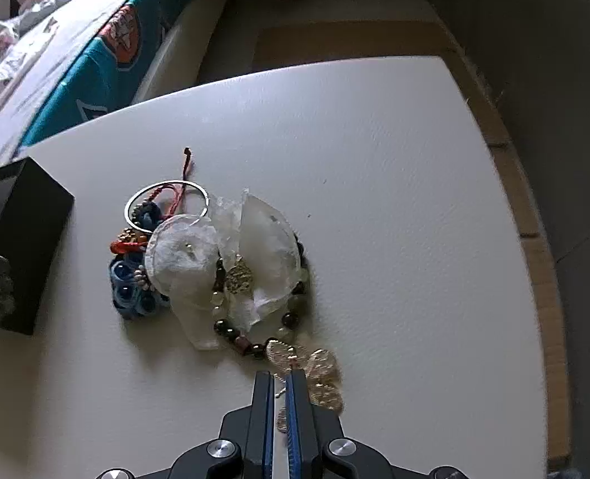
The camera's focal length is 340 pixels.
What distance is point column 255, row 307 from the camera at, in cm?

Around 16.2 centimetres.

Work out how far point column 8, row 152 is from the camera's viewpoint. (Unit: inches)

Around 12.4 inches.

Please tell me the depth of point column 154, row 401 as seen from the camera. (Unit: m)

Around 0.151 metres.

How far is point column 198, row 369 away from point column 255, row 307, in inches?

Around 1.7 inches.

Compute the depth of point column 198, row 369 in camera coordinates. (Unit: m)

Around 0.157 metres.

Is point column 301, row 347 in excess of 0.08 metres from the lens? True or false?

True.

